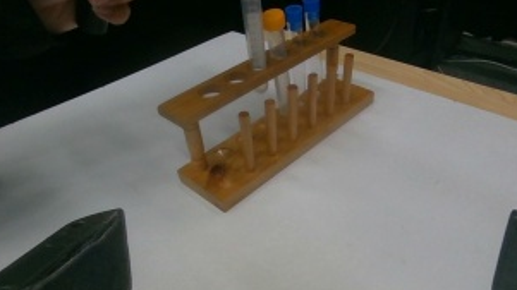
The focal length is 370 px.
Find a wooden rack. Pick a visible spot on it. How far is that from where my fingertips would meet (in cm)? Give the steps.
Where the fingertips would meet: at (302, 224), depth ~ 11.2 cm
Wooden rack: at (231, 169), depth ~ 35.2 cm
Forward = object depth - fingertip depth = 35.2 - 11.2 = 24.0 cm
Right of the fingertips ~ -4.8 cm
Down from the fingertips ~ -3.8 cm
Straight-line distance = sqrt(forward**2 + right**2 + down**2) = sqrt(24.0**2 + (-4.8)**2 + (-3.8)**2) = 24.8 cm
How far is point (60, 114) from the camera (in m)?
0.481
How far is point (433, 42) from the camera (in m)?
1.574
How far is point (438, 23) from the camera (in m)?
1.536
